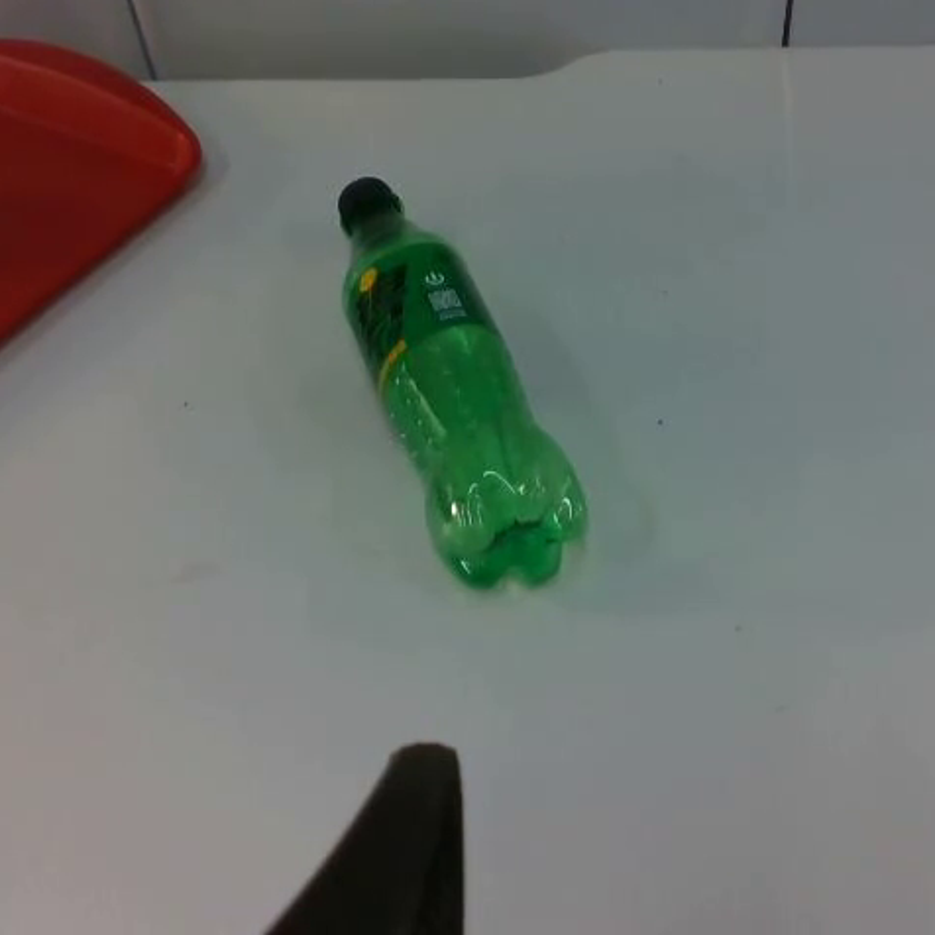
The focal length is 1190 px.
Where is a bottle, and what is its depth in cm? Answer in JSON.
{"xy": [503, 488], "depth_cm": 44.9}
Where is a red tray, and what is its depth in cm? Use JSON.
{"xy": [32, 158], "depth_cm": 67.8}
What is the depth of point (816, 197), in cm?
62.1
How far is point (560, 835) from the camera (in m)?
0.404
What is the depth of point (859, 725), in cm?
42.4
